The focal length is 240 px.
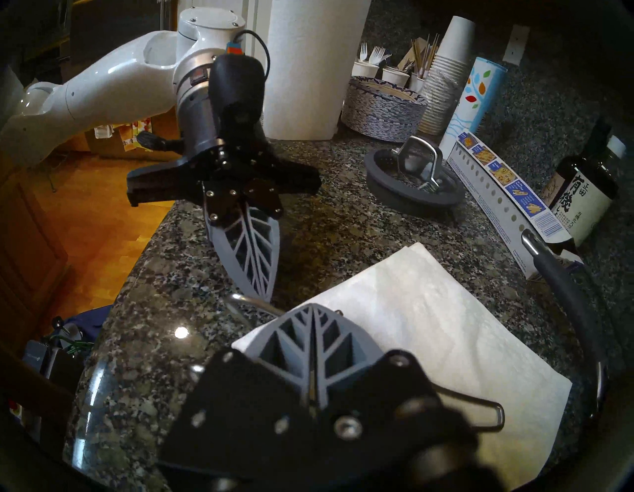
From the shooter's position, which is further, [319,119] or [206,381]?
[319,119]

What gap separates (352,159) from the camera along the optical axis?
1.355 feet

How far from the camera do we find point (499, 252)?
292 millimetres

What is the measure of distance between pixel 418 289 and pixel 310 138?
363mm

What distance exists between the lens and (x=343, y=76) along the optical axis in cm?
38.8

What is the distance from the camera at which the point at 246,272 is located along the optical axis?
5.98 inches

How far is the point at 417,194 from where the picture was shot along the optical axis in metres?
0.29

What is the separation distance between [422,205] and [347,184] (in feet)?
0.35

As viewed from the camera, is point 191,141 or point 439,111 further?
point 439,111

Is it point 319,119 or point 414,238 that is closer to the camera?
point 414,238

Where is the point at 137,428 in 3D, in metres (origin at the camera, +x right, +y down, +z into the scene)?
(-0.104, 0.110, 0.115)

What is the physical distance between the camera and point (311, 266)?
228 millimetres

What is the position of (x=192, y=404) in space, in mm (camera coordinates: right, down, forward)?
(-32, 42, 57)

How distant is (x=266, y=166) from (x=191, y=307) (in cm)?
12.3

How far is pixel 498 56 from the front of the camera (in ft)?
1.61

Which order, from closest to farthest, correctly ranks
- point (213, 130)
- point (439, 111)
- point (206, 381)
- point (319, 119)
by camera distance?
point (206, 381), point (213, 130), point (319, 119), point (439, 111)

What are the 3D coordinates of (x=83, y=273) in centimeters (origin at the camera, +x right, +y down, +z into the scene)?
(-125.3, 16.3, 111.7)

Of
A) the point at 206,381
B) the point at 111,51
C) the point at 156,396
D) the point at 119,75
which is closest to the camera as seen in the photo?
the point at 206,381

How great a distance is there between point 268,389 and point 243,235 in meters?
0.11

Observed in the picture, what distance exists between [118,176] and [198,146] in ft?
7.32

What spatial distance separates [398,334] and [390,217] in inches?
7.68

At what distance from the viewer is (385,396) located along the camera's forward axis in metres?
0.06

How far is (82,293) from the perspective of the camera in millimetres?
1041
